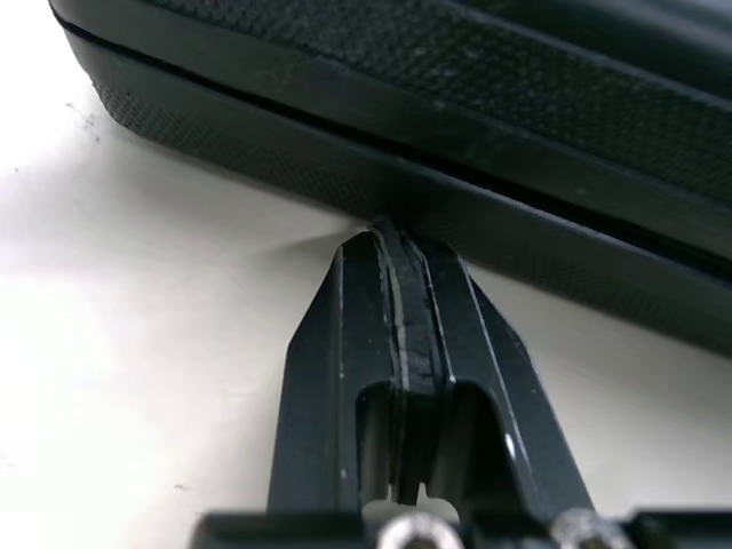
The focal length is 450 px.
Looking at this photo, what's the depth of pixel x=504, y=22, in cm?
Estimated at 5.2 cm.
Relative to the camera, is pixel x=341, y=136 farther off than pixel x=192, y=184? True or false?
False.
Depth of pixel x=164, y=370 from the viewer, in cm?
Somewhere near 8.2 cm.
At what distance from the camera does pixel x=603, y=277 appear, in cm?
Depth: 8.8 cm.
